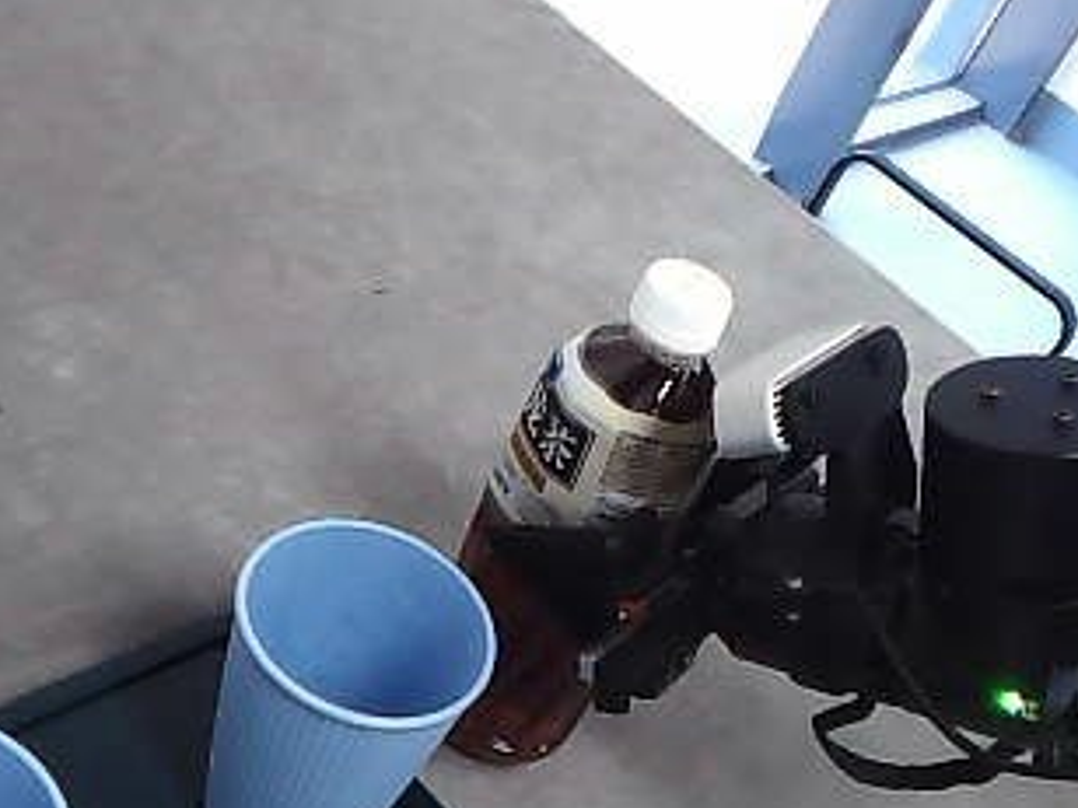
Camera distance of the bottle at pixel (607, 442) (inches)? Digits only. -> 20.9
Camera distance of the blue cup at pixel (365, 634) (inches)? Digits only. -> 21.6
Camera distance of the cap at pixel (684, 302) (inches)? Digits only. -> 20.3
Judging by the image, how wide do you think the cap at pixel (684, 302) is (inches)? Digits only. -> 1.2
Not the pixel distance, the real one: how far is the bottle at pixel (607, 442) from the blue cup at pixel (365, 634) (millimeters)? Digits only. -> 108
